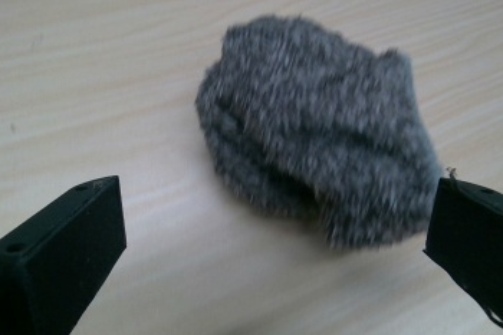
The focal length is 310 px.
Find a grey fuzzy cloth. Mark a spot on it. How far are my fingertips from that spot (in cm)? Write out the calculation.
Where the fingertips would meet: pixel (275, 189), depth ~ 11.2 cm
Grey fuzzy cloth: pixel (322, 151), depth ~ 13.1 cm
Ahead = object depth - fingertip depth = 13.1 - 11.2 = 1.9 cm
Right of the fingertips ~ 2.2 cm
Down from the fingertips ~ -1.5 cm
Distance = sqrt(ahead**2 + right**2 + down**2) = sqrt(1.9**2 + 2.2**2 + (-1.5)**2) = 3.3 cm
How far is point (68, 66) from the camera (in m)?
0.21
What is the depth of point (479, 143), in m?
0.20
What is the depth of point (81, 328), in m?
0.13
